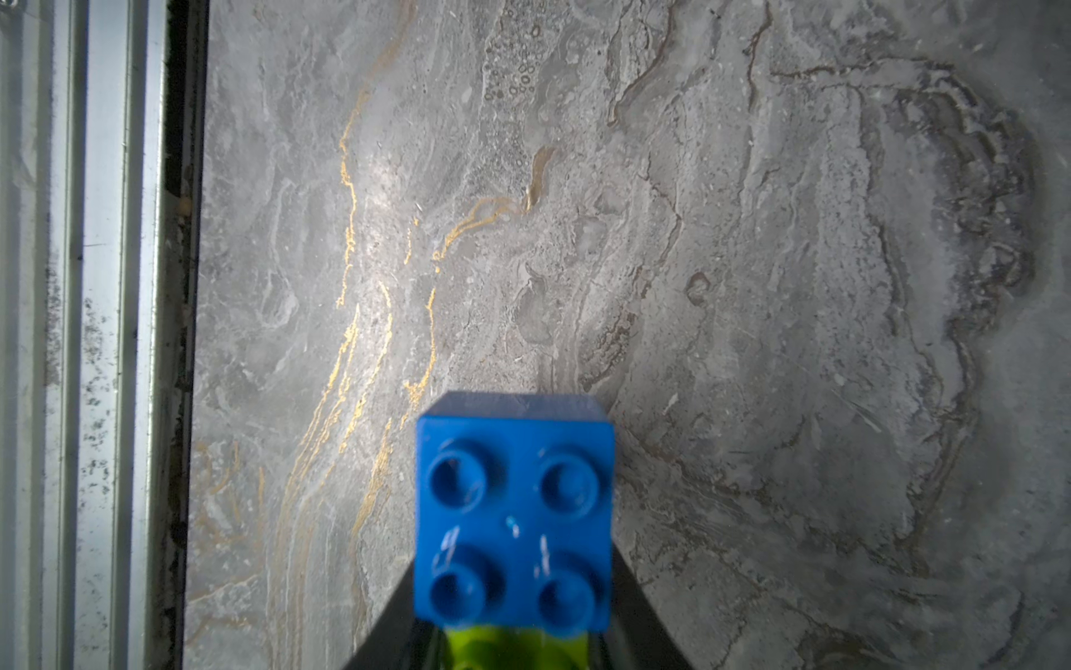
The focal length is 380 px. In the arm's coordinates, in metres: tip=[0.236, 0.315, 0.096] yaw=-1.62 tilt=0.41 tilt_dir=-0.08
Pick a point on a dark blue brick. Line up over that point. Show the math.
Dark blue brick: at (517, 509)
Spot straight below the gripper: (521, 542)
Error right in the picture ≈ -0.001 m
Error up in the picture ≈ 0.025 m
Picture right, in the arm's axes = (cos(yaw), sin(yaw)) = (cos(-1.62), sin(-1.62)) = (-0.049, -0.999)
Picture up, in the arm's axes = (-sin(yaw), cos(yaw)) = (0.999, -0.049)
Move = error right × picture right + error up × picture up = -0.001 × (-0.049, -0.999) + 0.025 × (0.999, -0.049) = (0.025, 0.000) m
Goal = tip + move = (0.236, 0.315) + (0.025, 0.000) = (0.261, 0.315) m
Distance to move = √(0.025² + 0.000²) = 0.025 m
Already lined up (within 0.02 m)? 0.025 ≥ 0.02, so no
